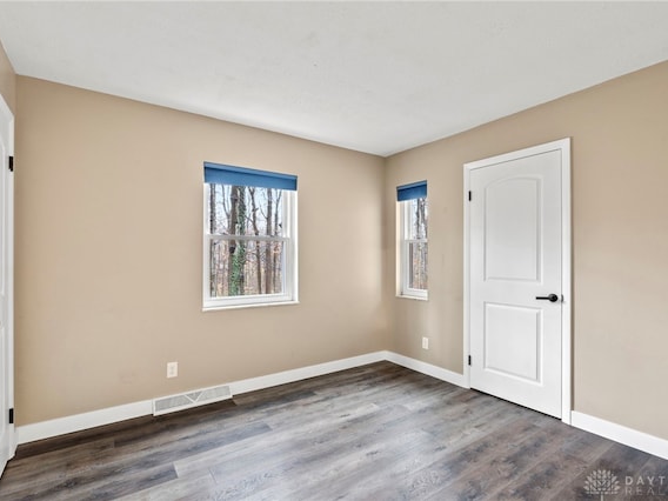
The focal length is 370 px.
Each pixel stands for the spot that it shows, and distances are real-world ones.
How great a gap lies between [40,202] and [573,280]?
383 centimetres

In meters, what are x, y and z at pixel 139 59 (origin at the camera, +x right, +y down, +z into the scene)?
(-1.20, -1.18, 2.28)

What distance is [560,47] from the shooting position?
2.10m

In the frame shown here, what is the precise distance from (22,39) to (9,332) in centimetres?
172

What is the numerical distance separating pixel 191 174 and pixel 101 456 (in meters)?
2.11

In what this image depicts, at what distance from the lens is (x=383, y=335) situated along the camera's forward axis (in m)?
4.40

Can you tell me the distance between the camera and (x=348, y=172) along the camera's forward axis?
13.6 feet

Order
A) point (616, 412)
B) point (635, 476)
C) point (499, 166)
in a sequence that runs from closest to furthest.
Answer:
point (635, 476) < point (616, 412) < point (499, 166)

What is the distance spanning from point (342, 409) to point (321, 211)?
197 cm

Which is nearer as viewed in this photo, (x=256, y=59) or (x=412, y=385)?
(x=256, y=59)

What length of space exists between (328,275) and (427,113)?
1884 mm

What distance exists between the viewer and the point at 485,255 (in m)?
3.31

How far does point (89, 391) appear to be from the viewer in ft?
8.84

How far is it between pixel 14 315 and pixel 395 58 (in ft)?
9.74

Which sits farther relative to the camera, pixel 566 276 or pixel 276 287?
pixel 276 287

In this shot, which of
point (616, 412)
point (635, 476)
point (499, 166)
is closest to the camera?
point (635, 476)

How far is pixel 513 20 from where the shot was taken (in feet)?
6.13

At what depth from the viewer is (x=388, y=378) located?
12.3 feet

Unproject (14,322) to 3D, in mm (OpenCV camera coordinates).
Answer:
(-2109, 478, 2446)

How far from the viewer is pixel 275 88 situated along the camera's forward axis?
2.66m

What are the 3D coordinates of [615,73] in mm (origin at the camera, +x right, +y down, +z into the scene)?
(1872, -1175, 2398)

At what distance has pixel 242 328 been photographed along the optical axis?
3.40 meters
